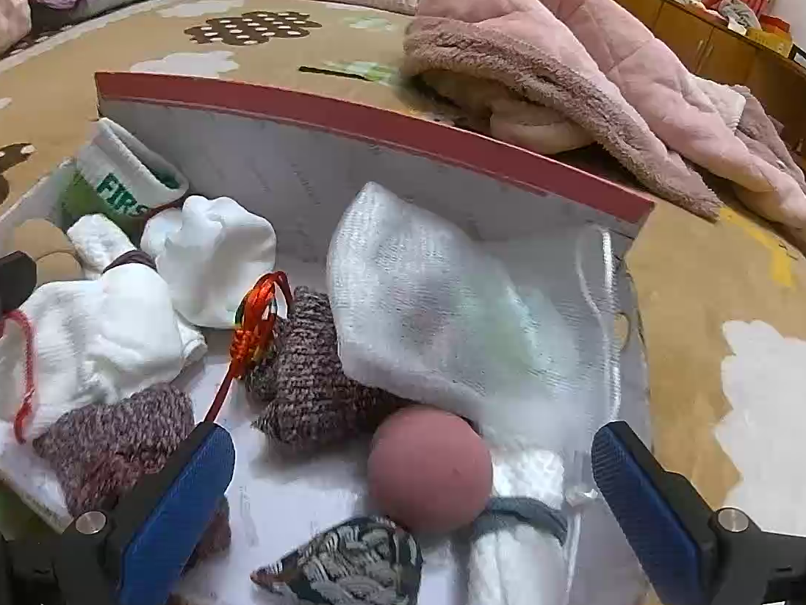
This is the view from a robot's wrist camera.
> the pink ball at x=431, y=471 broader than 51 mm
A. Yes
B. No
B
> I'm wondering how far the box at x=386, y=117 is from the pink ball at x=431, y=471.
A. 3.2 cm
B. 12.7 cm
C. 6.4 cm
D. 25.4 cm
B
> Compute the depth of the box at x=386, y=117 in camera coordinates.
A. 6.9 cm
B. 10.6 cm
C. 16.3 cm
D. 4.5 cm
C
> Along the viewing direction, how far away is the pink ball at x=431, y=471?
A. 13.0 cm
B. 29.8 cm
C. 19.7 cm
A
